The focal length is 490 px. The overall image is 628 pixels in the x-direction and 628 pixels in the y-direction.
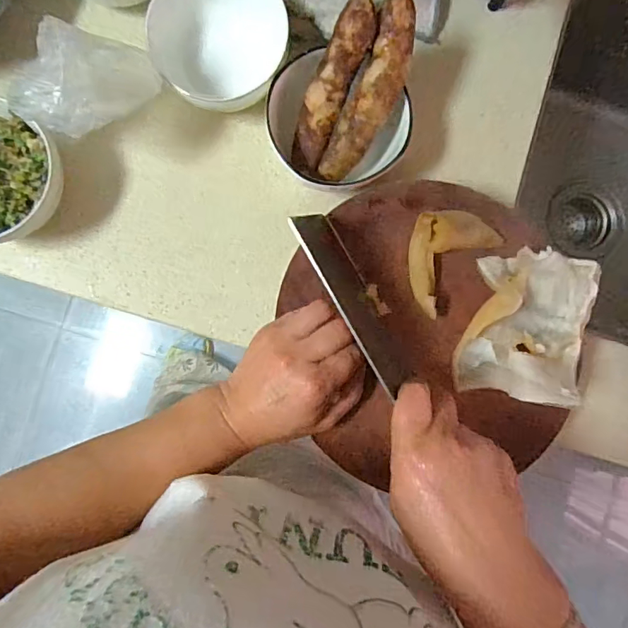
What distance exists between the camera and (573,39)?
65.4cm

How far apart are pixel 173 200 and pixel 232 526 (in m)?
0.280

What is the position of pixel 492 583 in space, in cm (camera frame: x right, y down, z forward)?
(9.4, 14.2, 26.9)

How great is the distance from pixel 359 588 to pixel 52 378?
4.146 ft

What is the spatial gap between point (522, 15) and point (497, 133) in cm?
11.2

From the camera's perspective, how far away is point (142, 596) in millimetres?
198

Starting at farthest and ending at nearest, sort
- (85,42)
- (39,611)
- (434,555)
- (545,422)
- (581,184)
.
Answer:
(581,184), (545,422), (85,42), (434,555), (39,611)

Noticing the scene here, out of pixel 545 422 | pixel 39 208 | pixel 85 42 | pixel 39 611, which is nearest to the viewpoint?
pixel 39 611

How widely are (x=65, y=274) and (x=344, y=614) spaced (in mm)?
339

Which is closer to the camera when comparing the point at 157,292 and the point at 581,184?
the point at 157,292

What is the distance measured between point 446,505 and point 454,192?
0.246 meters

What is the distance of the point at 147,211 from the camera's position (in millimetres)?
422

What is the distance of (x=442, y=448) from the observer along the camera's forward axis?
0.971 feet

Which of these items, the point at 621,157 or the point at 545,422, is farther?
the point at 621,157

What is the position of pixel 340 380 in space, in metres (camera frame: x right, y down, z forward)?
(0.017, 0.045, 0.340)

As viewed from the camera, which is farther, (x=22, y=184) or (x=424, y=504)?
(x=22, y=184)

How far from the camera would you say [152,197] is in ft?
1.382

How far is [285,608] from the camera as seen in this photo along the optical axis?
0.713ft

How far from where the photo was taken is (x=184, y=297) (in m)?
0.420

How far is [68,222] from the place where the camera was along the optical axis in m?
0.417

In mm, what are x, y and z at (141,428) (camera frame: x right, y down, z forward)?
(-123, 80, 343)

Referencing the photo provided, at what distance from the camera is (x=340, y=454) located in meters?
0.398

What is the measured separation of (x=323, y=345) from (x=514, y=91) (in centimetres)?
31.3
